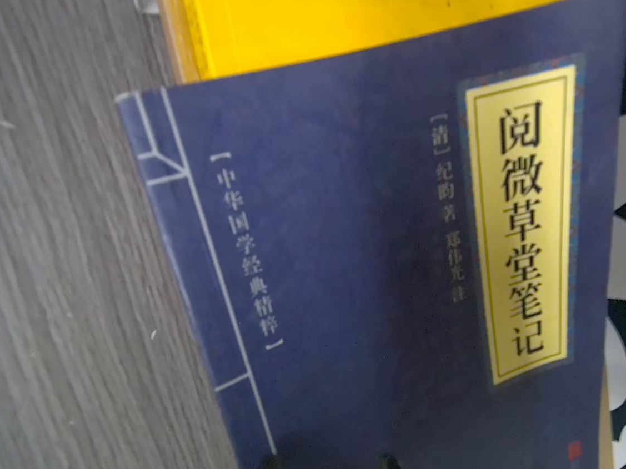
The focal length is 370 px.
Lengthwise, the yellow label at (521,111) comes in at around 9 cm.
The camera sees the plain yellow book at (276,9) at a depth of 10 cm.
The estimated depth of the yellow label at (521,111) from the camera is 10 cm.
From where the picture was taken, the shelved navy book at (380,192) is about 9 cm away.
